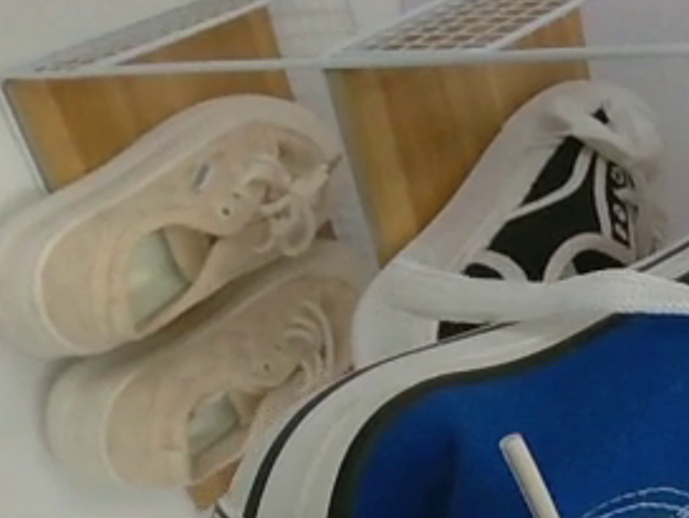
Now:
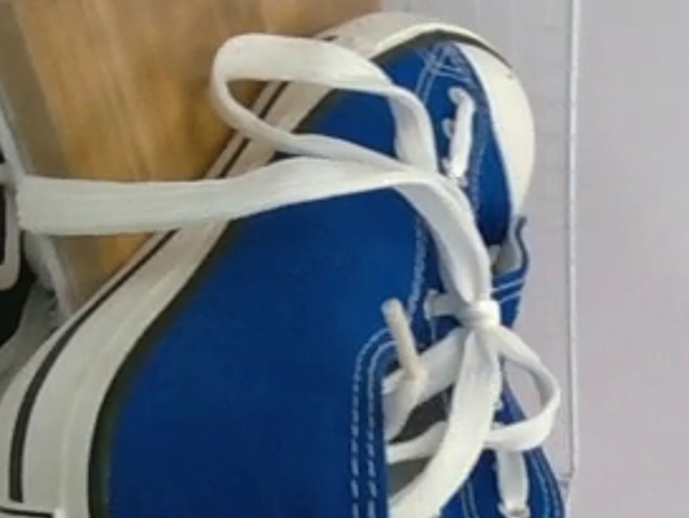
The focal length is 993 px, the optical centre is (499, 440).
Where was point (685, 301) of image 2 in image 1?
out of view
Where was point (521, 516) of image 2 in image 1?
out of view
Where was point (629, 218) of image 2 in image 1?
out of view
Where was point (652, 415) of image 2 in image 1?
out of view
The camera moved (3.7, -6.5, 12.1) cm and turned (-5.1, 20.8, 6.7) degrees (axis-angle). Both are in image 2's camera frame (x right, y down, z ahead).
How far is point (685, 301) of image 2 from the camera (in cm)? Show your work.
In image 1: out of view, so can't triangulate
Estimated depth ~ 47.0 cm
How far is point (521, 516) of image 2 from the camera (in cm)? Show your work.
In image 1: out of view, so can't triangulate
Estimated depth ~ 27.7 cm
